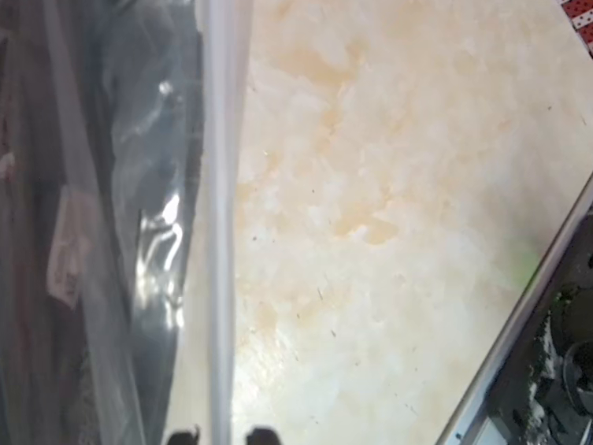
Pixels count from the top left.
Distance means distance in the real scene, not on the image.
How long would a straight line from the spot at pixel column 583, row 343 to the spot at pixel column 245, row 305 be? approx. 241 mm
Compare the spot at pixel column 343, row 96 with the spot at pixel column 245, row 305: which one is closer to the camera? the spot at pixel column 245, row 305
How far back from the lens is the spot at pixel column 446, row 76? approx. 409 mm
